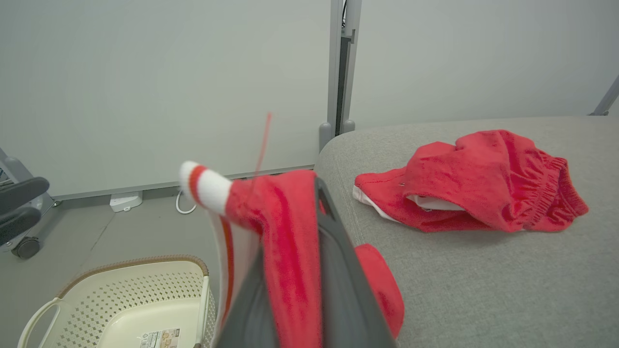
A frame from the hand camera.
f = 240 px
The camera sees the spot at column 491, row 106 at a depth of 0.821 m.
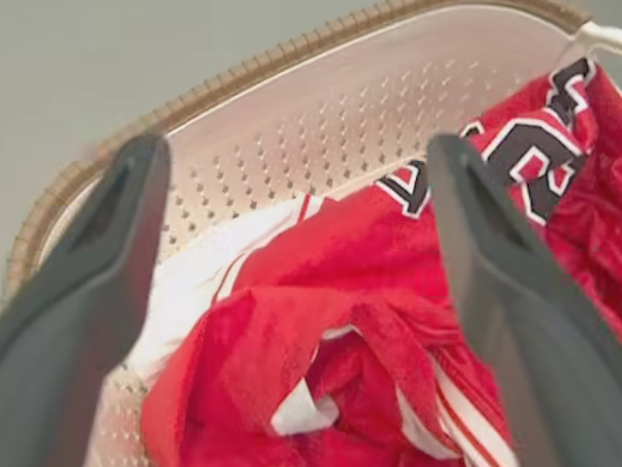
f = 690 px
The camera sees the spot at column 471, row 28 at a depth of 0.333 m.
